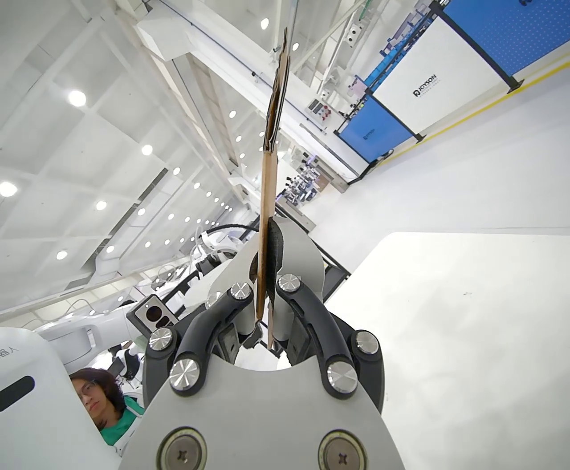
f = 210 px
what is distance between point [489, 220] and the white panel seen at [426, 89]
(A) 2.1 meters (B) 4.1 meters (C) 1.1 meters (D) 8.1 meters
A
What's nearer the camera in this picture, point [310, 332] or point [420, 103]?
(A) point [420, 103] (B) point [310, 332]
B
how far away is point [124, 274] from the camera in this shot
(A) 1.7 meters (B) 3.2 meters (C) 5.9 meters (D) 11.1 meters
C
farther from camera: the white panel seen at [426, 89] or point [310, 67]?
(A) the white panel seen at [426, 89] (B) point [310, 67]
B
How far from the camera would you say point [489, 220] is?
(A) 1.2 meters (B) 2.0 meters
A
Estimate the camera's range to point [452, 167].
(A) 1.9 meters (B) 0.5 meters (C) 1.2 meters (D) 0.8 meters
A
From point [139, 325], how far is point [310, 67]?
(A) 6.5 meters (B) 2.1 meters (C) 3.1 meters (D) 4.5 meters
A
